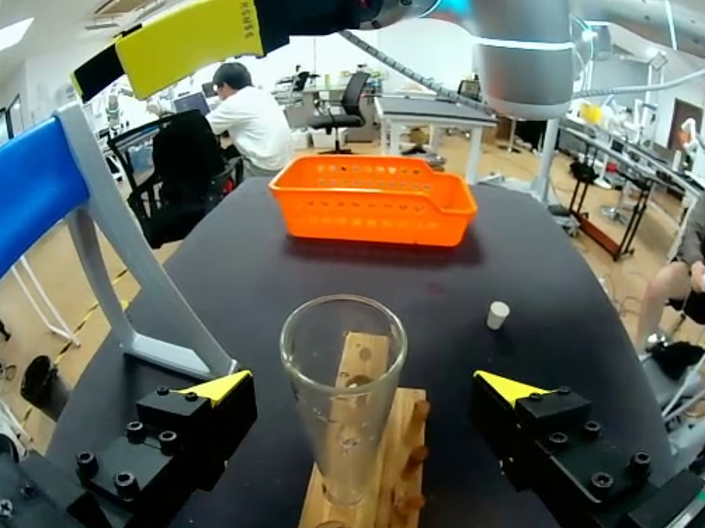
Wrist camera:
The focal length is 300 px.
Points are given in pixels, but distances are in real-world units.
Operator: How far is point <219, 219> from point <221, 181>?
Robot: 70.0 centimetres
Operator: Is there a wooden rack in view? Write 1 for yes and 0 for no.
Robot: 1
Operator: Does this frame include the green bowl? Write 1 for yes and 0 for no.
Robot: 0
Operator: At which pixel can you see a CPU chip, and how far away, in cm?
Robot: I can't spot any CPU chip.
Operator: What depth does the camera see point <261, 215> at?
Robot: 51.8 centimetres
